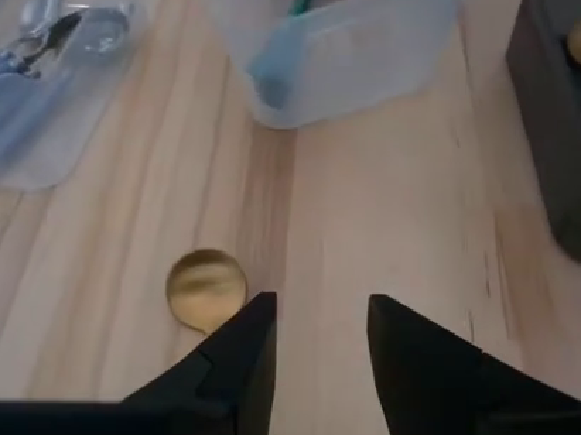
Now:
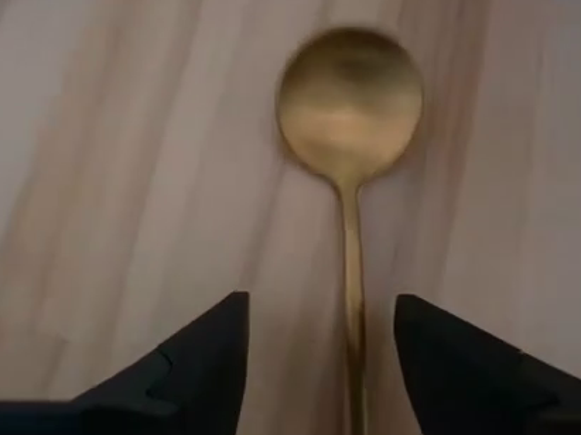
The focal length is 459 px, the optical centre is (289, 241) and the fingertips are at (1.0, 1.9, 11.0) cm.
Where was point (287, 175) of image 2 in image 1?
[180, 331]
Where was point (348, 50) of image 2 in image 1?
[201, 268]
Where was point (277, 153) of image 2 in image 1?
[174, 320]
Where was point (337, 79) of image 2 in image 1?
[197, 278]
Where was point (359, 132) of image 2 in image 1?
[214, 305]
